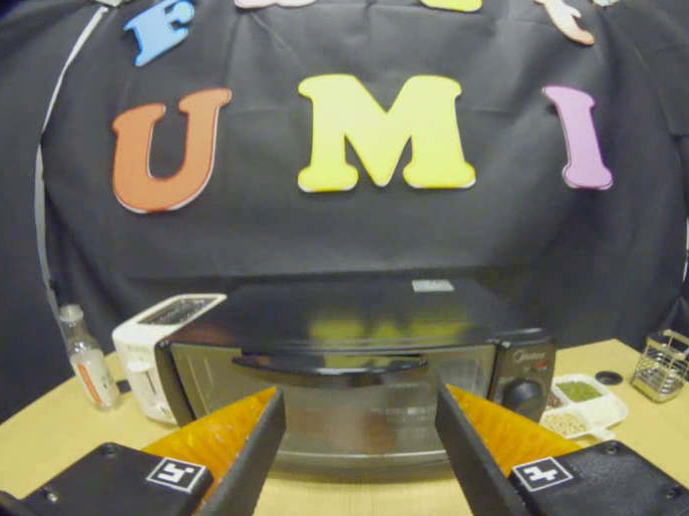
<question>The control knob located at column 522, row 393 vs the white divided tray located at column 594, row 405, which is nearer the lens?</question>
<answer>The control knob</answer>
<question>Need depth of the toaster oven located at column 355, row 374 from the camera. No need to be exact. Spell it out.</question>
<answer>Twenty-one centimetres</answer>
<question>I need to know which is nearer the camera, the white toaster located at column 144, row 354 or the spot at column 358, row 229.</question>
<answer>The white toaster located at column 144, row 354</answer>
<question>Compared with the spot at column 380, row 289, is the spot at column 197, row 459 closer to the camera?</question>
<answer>Yes</answer>
